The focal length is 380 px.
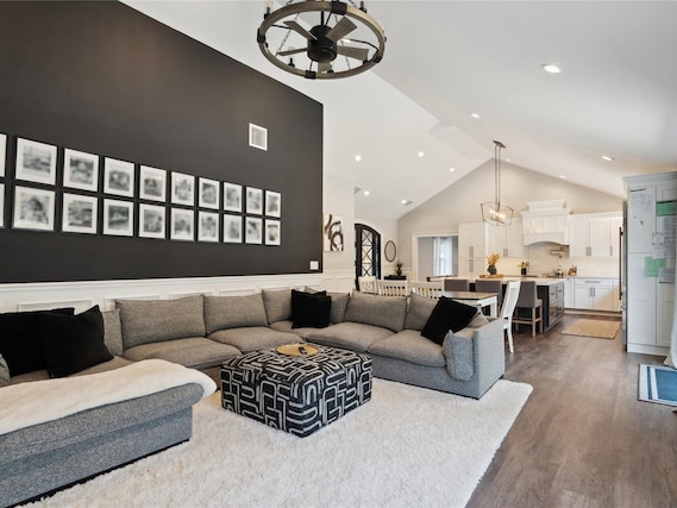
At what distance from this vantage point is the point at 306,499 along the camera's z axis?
196 centimetres

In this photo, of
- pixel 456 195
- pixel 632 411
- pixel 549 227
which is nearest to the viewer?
pixel 632 411

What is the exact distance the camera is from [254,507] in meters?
1.90

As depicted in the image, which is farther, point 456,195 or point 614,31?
point 456,195

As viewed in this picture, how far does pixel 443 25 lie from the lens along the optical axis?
324cm

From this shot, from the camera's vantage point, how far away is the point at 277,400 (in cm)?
272

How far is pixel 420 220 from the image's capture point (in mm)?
11800

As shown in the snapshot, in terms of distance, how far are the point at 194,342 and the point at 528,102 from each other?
14.4ft

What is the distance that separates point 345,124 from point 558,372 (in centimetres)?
503

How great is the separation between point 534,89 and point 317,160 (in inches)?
129

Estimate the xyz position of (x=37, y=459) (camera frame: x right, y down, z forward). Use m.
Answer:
(-1.54, 1.05, 1.95)

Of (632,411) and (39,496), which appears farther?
(632,411)

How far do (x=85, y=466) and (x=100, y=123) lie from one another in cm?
297

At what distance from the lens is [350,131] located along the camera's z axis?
701 cm

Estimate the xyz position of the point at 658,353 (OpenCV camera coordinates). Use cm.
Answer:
(423, 132, 501)

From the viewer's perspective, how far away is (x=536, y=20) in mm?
2624

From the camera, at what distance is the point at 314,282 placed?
19.8 feet

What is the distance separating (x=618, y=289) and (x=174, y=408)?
9.63m

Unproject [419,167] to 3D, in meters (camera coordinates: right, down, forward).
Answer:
(1.97, -2.12, 9.23)

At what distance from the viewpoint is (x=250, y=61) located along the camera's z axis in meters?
4.93

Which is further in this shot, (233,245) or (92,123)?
(233,245)

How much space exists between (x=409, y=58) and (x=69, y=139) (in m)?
3.57

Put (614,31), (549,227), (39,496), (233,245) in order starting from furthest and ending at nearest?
(549,227)
(233,245)
(614,31)
(39,496)
